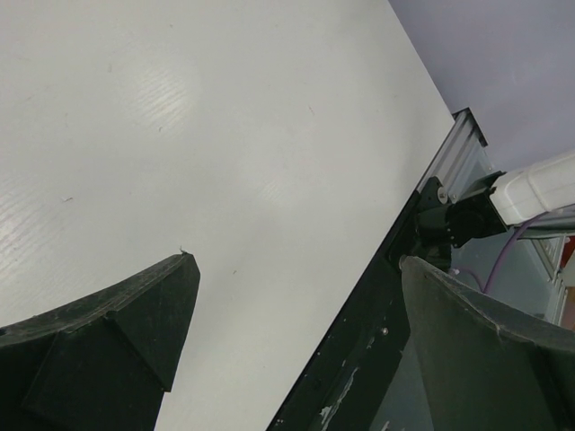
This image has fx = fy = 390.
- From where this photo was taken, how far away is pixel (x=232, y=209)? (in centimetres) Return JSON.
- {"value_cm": 42.7}
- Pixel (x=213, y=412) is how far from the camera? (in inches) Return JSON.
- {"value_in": 15.2}
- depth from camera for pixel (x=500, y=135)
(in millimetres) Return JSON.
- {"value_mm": 764}
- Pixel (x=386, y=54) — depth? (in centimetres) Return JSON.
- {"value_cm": 63.0}
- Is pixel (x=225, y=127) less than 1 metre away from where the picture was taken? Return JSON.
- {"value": true}
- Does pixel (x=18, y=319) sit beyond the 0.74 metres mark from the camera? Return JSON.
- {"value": false}
